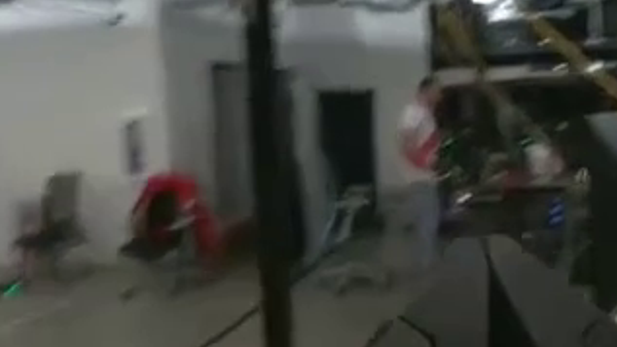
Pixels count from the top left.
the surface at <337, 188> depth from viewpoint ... 5.67 m
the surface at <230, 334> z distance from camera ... 4.46 m
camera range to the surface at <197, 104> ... 5.86 m
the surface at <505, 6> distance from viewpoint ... 5.03 m
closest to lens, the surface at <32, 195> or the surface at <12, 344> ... The surface at <12, 344>
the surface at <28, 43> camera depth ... 5.69 m
